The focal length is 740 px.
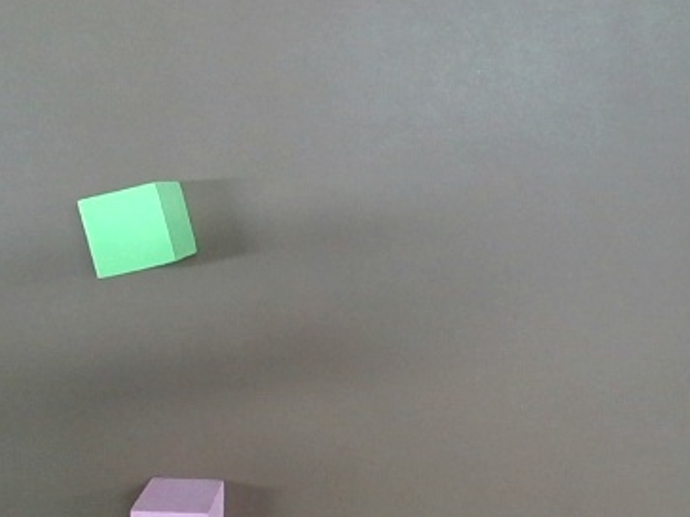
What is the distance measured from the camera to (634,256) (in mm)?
579

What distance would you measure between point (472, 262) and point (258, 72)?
8.85 inches

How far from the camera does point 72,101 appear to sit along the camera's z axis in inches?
23.08

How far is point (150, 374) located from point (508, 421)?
30.3cm

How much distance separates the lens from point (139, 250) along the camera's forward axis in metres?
0.537

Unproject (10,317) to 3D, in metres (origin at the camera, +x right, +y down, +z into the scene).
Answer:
(-0.277, 0.049, 0.619)

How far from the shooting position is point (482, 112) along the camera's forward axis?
22.34 inches

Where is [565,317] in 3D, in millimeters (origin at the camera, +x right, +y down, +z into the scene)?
(181, 48, 591)

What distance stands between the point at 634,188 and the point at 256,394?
350mm

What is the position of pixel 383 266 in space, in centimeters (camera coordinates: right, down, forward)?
(3.2, 0.6, 59.3)

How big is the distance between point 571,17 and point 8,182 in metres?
0.461

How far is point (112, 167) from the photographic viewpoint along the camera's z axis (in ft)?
1.947

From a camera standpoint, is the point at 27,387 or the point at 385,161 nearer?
the point at 385,161

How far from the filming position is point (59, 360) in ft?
2.046

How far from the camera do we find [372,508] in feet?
2.067

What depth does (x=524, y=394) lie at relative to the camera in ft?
1.982

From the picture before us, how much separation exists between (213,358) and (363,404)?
13.0 cm

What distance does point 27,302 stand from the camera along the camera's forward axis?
2.022ft

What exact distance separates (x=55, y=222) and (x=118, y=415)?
17.0 cm

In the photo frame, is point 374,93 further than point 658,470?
No
